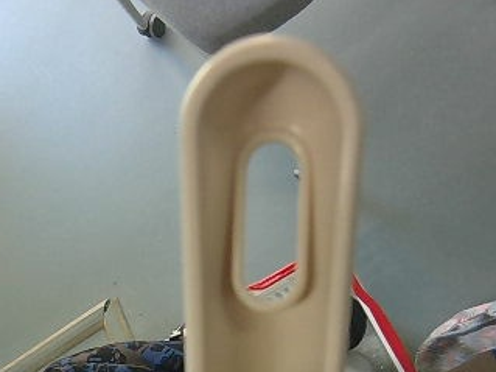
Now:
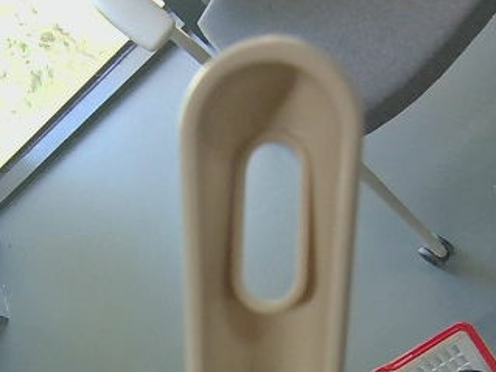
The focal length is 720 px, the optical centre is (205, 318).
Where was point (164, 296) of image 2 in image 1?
[33, 205]
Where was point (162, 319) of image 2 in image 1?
[31, 230]
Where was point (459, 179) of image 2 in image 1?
hidden
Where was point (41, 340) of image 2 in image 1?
out of view
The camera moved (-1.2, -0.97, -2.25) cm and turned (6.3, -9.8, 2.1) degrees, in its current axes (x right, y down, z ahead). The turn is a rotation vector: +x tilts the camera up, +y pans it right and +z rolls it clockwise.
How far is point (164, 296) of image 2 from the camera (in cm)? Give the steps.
In image 1: (33, 205)
Lens distortion: small
Without the rotation = (33, 205) rotated by (-6.3, 9.8, -2.1) degrees = (158, 291)
Shift in x = 158 − 164 = -6 px, too small to triangulate
Estimated depth ≈ 176.1 cm
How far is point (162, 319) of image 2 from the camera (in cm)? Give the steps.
In image 1: (31, 230)
Lens distortion: small
Without the rotation = (31, 230) rotated by (-6.3, 9.8, -2.1) degrees = (157, 315)
Shift in x = 157 − 162 = -5 px, too small to triangulate
Estimated depth ≈ 174.3 cm
